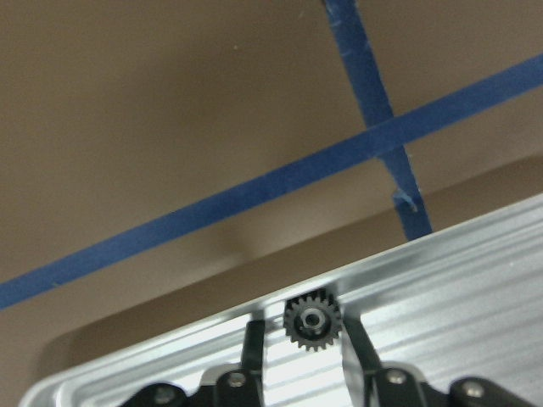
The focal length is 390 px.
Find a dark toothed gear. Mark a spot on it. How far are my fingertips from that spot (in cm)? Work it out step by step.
Where the fingertips would meet: at (302, 345), depth ≈ 16.0 cm
Dark toothed gear: at (311, 318), depth ≈ 14.8 cm
Ahead = object depth - fingertip depth = 14.8 - 16.0 = -1.2 cm
Right of the fingertips ≈ 0.3 cm
Down from the fingertips ≈ -1.5 cm
Straight-line distance = √(ahead² + right² + down²) = √((-1.2)² + 0.3² + (-1.5)²) = 1.9 cm
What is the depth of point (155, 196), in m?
0.145
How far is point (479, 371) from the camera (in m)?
0.159
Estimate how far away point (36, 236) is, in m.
0.151
